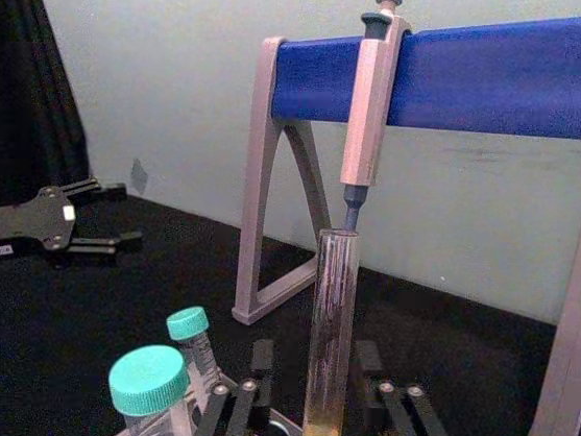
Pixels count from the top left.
The depth of the spot at pixel x=240, y=283 exceeds that of the spot at pixel x=450, y=81 by 14.4 cm.
The distance between the lens and the spot at pixel x=247, y=227 is 40.6 cm.
Between the spot at pixel x=541, y=319 and the spot at pixel x=146, y=9, the one more in the foreground is the spot at pixel x=541, y=319.
The depth of the spot at pixel x=333, y=433 is 18.8 cm.
The camera depth at the spot at pixel x=9, y=238 is 33.6 cm.
The direct distance between the spot at pixel x=146, y=9 and the spot at pixel x=450, y=81 works out to 55.3 cm.
The distance of the spot at pixel x=9, y=238 from the spot at pixel x=247, y=227 is about 20.0 cm.
